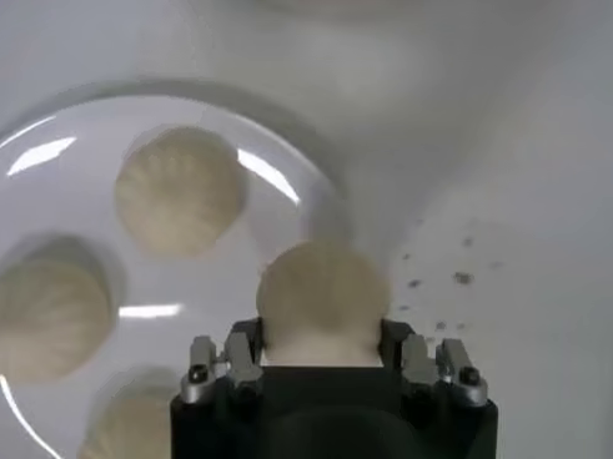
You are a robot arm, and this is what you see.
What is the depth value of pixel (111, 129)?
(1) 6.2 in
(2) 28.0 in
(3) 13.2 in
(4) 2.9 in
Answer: 3
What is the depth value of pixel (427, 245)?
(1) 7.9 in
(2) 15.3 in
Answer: 2
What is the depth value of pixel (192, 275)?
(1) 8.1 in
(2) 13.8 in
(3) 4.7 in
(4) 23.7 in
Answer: 2
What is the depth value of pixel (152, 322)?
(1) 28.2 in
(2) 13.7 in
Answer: 2
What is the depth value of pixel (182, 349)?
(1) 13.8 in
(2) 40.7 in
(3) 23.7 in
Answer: 1
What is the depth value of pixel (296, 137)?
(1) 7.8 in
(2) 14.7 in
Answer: 2
